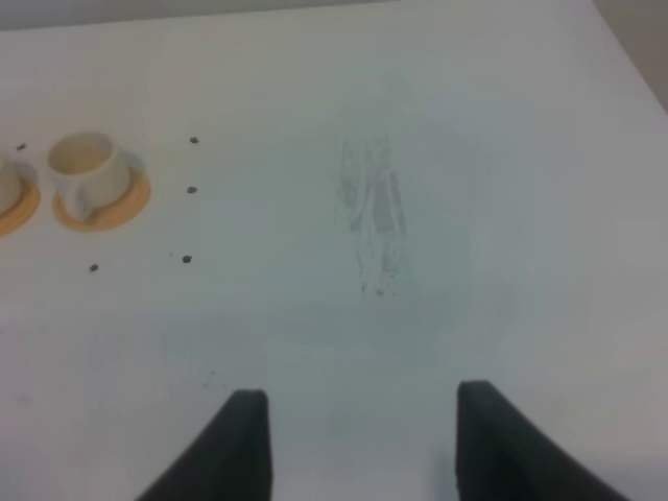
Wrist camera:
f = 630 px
camera depth of the spot at column 659, row 382 (millimetres): 379
the spot at column 40, row 303 camera range (millimetres): 438
3D distance between the spot at column 40, row 303 and the spot at column 382, row 99 (millimetres): 330
the spot at column 659, row 382 to the spot at column 69, row 425 straight line (millimetres): 352
nearer the camera, the spot at column 358, row 455 or the spot at column 382, row 99: spot at column 358, row 455
camera-to-spot at column 69, row 425 distance (millimetres): 378
Distance (the spot at column 255, row 330, the spot at column 381, row 94) (millimetres): 270
lens-to-spot at column 255, row 330 distance (millimetres): 416
